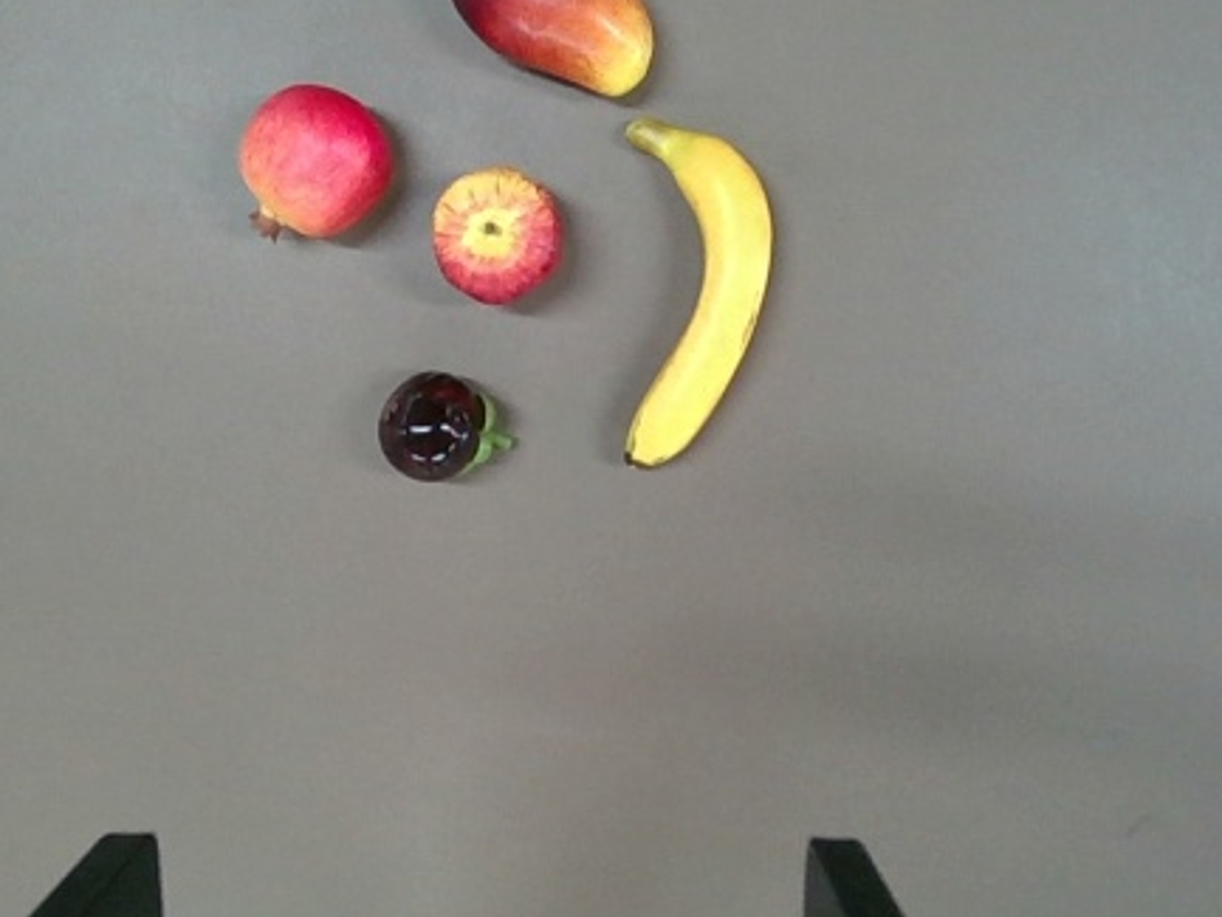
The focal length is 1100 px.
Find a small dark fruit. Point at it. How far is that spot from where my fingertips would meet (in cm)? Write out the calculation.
Where the fingertips would meet: pixel (482, 896), depth: about 16.4 cm
Small dark fruit: pixel (436, 424), depth: about 60.3 cm
Forward = object depth - fingertip depth = 60.3 - 16.4 = 43.9 cm
Right of the fingertips: about -5.3 cm
Down from the fingertips: about -9.5 cm
Total distance = sqrt(forward^2 + right^2 + down^2) = sqrt(43.9^2 + (-5.3)^2 + (-9.5)^2) = 45.2 cm
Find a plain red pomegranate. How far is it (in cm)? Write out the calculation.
Pixel: (314, 162)
Opposite edges: (238, 162), (393, 162)
Size in the image = 393 - 238 = 155 px
Real size: about 8.1 cm
Depth = focal length * real size / size in the image = 1100 * 8.1 / 155 = 57.5 cm
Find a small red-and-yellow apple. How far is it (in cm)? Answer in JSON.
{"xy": [495, 238], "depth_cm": 56.8}
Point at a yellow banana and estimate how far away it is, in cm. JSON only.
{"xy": [709, 303], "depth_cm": 59.2}
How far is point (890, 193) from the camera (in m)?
0.61
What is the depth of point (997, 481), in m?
0.63
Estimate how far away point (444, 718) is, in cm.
68.4
